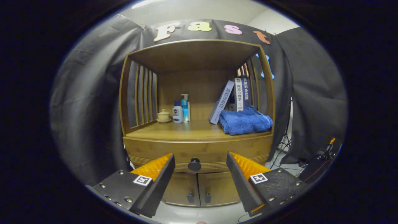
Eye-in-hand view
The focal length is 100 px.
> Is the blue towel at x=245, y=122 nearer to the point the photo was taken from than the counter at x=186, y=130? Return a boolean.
true
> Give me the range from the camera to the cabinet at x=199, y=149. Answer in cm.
Along the camera's viewing axis, the cabinet at x=199, y=149 is 27.9 centimeters out.
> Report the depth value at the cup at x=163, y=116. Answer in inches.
In this image, the depth of the cup at x=163, y=116 is roughly 20.9 inches.
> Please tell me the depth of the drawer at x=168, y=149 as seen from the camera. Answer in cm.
From the viewpoint of this photo, the drawer at x=168, y=149 is 28.1 centimeters away.
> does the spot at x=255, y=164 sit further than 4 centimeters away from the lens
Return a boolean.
true
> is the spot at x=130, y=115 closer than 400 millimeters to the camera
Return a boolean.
false
